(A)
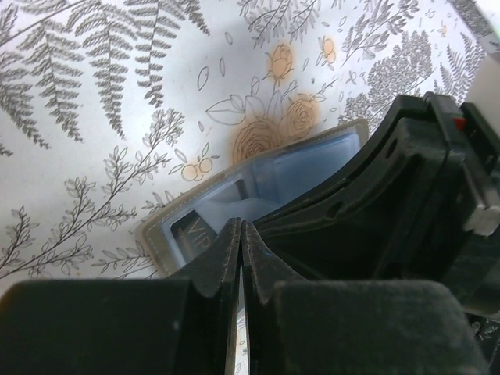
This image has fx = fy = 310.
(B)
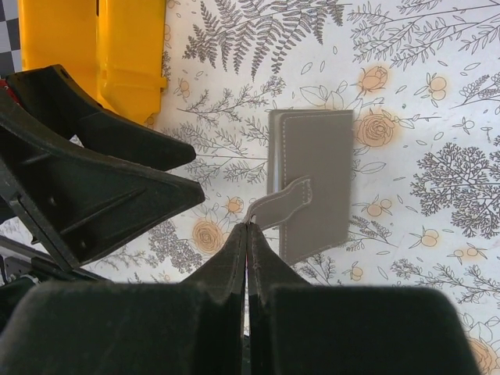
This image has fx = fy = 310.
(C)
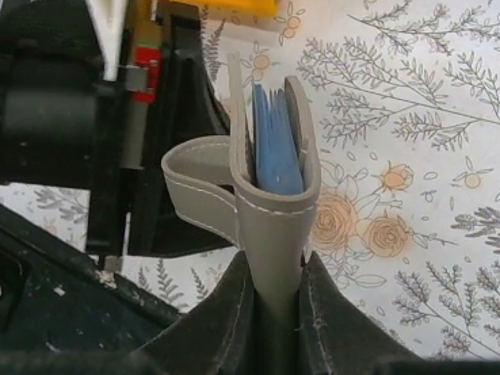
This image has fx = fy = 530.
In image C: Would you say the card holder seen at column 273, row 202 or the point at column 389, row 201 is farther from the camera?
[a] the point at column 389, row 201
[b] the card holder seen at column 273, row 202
a
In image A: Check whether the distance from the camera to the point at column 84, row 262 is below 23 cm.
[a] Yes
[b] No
a
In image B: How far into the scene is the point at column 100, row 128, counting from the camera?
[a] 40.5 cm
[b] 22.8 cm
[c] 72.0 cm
b
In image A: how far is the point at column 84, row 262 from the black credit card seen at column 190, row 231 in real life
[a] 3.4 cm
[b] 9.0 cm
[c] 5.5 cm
c
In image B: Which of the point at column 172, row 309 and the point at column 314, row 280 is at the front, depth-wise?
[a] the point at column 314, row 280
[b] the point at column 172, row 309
b
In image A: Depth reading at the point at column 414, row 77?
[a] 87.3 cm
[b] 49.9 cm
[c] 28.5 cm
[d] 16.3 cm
c
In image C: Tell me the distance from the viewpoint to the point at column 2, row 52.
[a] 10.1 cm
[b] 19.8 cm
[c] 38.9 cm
b
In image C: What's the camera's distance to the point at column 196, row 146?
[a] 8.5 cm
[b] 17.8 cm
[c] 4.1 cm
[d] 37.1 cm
b
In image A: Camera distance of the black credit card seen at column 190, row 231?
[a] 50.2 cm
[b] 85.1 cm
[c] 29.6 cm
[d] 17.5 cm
d
